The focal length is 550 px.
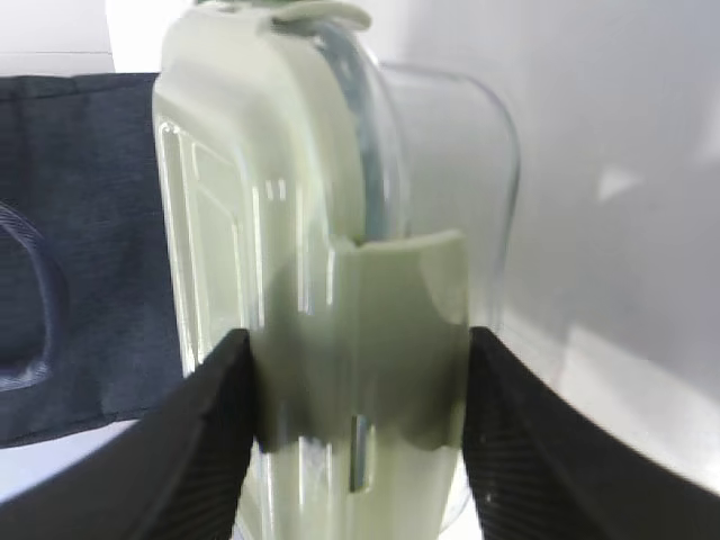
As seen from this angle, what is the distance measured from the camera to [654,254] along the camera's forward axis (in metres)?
0.105

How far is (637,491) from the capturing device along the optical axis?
6.4cm

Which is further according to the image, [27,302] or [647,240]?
[27,302]

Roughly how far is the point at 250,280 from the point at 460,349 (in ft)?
0.132

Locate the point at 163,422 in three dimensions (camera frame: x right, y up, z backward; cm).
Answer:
(-2.9, -2.5, -8.1)

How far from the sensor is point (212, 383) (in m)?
0.092

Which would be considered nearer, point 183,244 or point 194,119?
point 194,119

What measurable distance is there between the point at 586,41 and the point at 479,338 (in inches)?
2.45

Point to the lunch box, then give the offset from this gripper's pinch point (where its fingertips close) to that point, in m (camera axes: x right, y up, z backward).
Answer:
(327, 281), offset (-0.004, 0.020, 0.034)

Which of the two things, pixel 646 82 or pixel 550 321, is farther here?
pixel 550 321

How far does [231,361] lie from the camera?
9.9cm

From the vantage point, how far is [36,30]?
1.050 m

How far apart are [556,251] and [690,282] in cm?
3.1

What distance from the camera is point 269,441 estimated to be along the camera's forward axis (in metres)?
0.109

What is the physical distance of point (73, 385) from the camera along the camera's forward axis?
13.63 inches

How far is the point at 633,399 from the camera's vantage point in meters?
0.115

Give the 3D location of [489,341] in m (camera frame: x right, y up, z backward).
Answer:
(0.025, -0.018, -0.108)

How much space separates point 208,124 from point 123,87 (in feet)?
0.984
